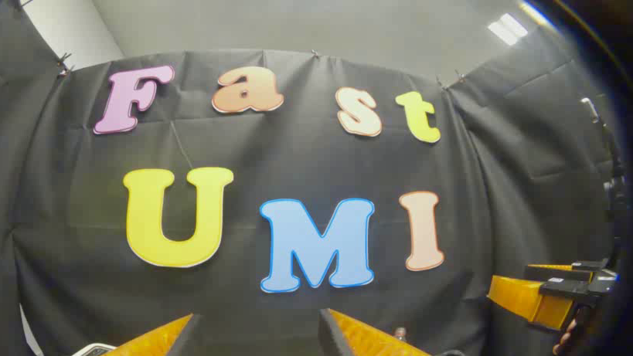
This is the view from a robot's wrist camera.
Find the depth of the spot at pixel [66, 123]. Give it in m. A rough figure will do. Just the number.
0.56

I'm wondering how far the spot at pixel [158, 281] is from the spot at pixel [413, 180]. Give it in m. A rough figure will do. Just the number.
0.98

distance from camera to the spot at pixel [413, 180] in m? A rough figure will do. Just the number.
0.93

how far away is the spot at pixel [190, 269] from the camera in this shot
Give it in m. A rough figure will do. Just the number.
0.60

